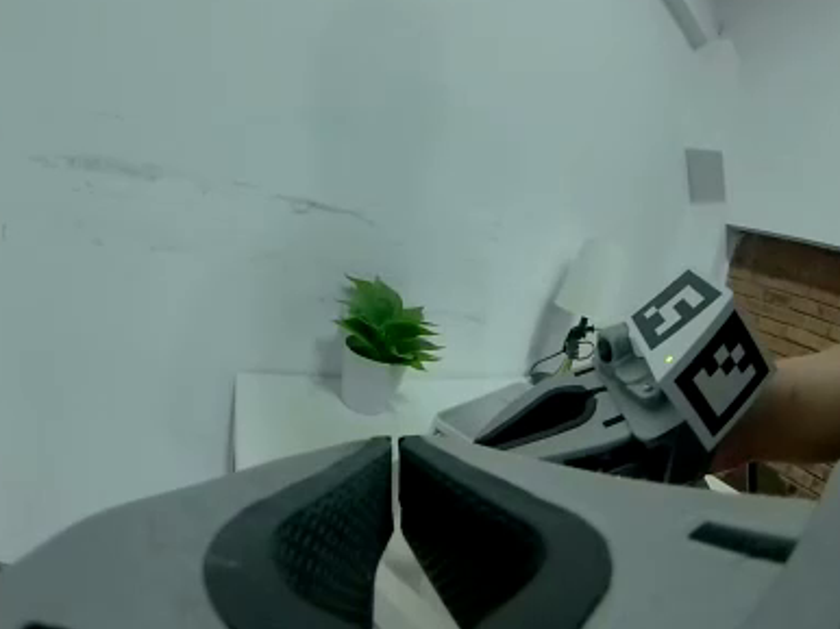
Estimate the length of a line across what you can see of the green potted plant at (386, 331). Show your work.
Actual span ≈ 17.9 cm
Opposite edges: (382, 281), (392, 396)
Span in pixels = √((392 - 382)² + (396 - 281)²) = 115 px
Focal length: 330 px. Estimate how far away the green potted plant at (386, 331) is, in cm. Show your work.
Distance from the camera = focal length · actual span / span in pixels = 330 · 17.9 / 115 = 51.4 cm
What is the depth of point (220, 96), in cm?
41.0
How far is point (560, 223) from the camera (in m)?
0.740
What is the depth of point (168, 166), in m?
0.406
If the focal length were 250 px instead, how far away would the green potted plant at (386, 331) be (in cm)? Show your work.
Distance from the camera = focal length · actual span / span in pixels = 250 · 17.9 / 115 = 38.9 cm
